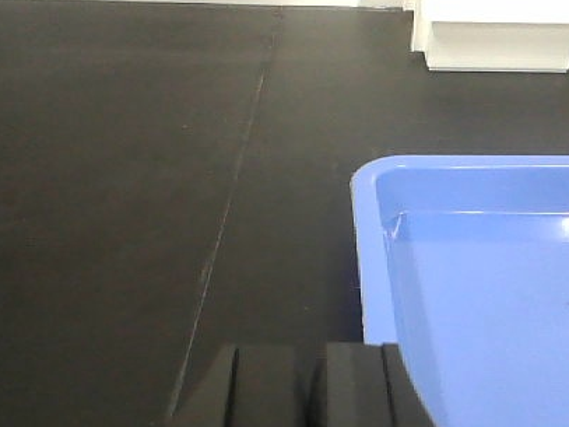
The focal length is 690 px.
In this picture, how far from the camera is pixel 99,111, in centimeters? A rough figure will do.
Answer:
Around 56 centimeters.
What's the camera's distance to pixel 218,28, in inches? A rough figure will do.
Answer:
Around 29 inches.
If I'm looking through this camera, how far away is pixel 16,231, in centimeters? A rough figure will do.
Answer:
Around 42 centimeters.
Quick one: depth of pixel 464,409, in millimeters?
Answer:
Around 301 millimeters.
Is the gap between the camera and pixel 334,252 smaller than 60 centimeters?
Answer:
Yes.
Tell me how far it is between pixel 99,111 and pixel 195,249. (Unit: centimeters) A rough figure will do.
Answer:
Around 21 centimeters.
